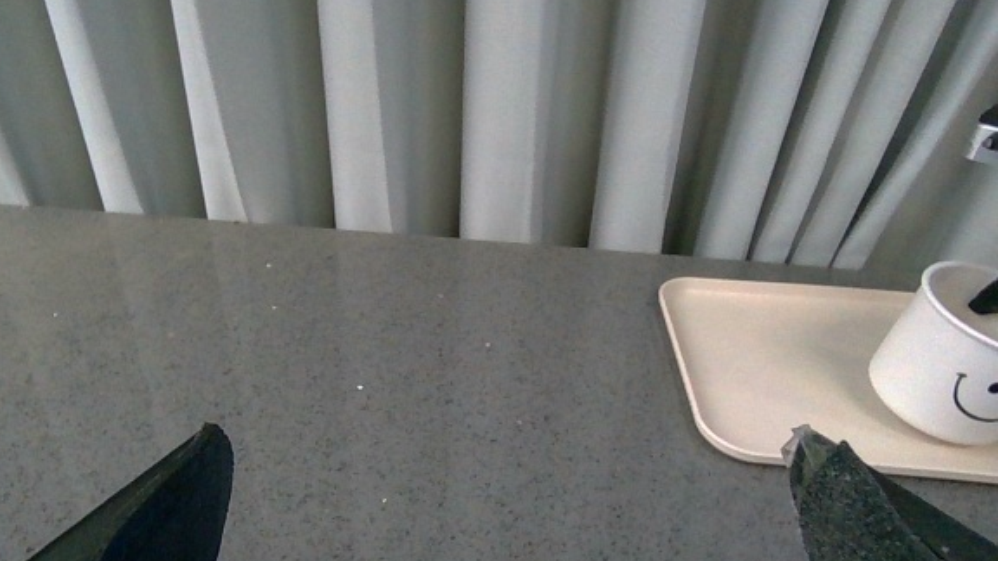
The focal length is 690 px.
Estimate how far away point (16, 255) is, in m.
0.648
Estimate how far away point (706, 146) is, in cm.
64.1
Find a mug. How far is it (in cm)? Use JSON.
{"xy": [934, 366], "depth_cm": 40.9}
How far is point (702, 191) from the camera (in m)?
0.660
